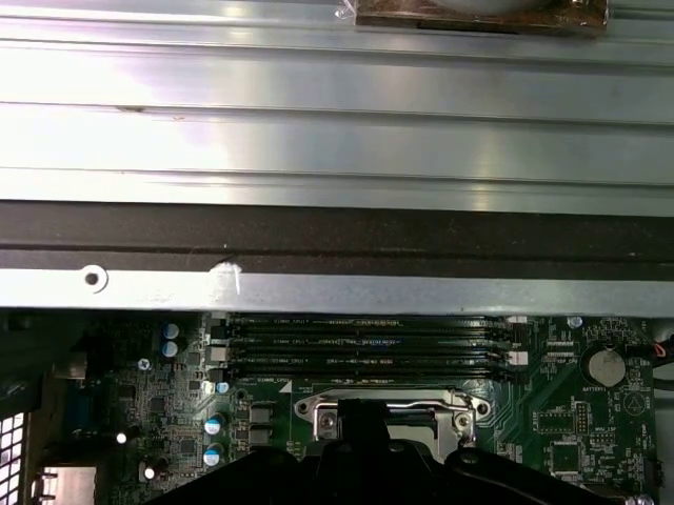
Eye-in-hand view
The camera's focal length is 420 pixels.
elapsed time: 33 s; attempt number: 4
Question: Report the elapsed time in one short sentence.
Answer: The elapsed time is 33 s.

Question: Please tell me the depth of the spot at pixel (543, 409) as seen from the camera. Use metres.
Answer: 0.221 m

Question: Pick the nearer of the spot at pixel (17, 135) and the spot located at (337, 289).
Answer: the spot located at (337, 289)

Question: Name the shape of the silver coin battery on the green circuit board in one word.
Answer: Round

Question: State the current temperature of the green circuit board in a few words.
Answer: Can't tell from the photo.

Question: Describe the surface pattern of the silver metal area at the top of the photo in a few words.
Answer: Long, straight horizontal grooves

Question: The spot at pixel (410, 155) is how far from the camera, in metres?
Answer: 0.255 m

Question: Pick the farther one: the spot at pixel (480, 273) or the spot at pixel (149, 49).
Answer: the spot at pixel (149, 49)

